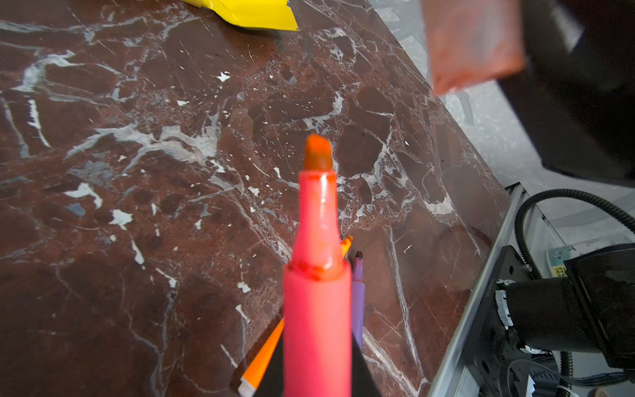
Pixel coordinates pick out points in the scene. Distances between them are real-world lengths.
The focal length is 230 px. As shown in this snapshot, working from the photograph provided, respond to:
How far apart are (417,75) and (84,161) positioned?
49.8 cm

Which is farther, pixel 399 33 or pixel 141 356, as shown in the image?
pixel 399 33

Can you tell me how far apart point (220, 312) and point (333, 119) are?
0.693 feet

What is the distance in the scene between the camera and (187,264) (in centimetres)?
14.2

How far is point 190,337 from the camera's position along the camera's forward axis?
129 millimetres

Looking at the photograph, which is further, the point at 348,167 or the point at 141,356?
the point at 348,167

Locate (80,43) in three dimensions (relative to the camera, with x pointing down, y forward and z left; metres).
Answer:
(-0.104, 0.163, 0.170)

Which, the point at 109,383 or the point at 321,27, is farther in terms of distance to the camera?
the point at 321,27

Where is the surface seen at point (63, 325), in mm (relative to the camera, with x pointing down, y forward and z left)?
(56, 109, 120)

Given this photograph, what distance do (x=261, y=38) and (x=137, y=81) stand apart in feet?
0.477

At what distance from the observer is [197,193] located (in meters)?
0.161

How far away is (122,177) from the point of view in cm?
14.4

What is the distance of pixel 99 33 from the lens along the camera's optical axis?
0.173m

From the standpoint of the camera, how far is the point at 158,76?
182mm

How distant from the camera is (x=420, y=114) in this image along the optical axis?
0.383 m

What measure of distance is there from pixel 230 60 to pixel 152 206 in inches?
6.15

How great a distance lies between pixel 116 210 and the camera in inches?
5.34
